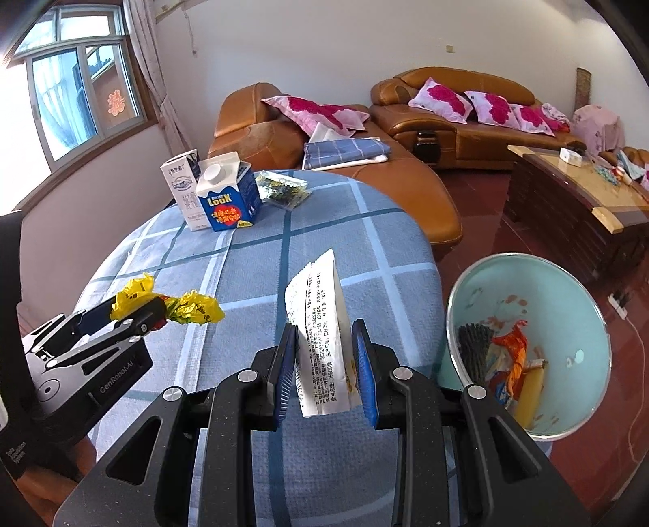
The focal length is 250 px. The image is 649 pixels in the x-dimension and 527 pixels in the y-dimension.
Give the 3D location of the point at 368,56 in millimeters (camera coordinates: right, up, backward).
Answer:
(464, 2030, -1767)

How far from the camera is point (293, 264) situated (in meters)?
0.284

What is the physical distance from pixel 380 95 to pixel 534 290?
221.7 centimetres

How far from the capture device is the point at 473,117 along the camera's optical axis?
1.618 meters

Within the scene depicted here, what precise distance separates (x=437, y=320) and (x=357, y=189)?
24.5 cm

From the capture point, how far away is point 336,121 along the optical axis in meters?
1.373

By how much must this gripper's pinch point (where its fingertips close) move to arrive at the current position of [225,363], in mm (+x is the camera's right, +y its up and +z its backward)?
(-87, -51, -73)

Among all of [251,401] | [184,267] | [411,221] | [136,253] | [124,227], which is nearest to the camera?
[251,401]

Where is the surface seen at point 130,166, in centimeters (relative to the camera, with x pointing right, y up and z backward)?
(-151.0, 79.0, -144.9)

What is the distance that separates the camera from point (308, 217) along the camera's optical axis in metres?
0.346

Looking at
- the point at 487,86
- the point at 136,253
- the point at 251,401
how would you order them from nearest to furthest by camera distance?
the point at 251,401, the point at 136,253, the point at 487,86

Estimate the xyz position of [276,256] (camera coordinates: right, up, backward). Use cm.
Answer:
(-5.4, 1.1, -30.0)

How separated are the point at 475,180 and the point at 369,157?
1145 mm

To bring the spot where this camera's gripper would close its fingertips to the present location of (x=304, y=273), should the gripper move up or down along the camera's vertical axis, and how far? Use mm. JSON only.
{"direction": "up", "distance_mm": 32}

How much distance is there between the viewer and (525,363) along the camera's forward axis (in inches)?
9.47

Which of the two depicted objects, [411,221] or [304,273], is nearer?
[304,273]

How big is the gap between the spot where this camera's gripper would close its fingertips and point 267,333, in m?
0.107

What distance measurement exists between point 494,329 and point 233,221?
17.41 inches

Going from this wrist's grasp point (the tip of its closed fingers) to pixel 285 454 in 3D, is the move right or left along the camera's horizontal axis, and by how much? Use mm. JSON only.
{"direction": "left", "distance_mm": 25}

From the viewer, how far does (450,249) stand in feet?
2.575

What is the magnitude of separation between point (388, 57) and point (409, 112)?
3.032 ft

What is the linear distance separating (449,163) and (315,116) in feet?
3.465

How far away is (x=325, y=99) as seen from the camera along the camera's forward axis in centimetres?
207.2

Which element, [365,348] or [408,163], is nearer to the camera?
[365,348]

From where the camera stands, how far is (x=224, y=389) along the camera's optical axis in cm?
6.9

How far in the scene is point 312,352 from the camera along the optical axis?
0.109m

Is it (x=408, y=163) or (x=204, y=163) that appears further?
(x=408, y=163)
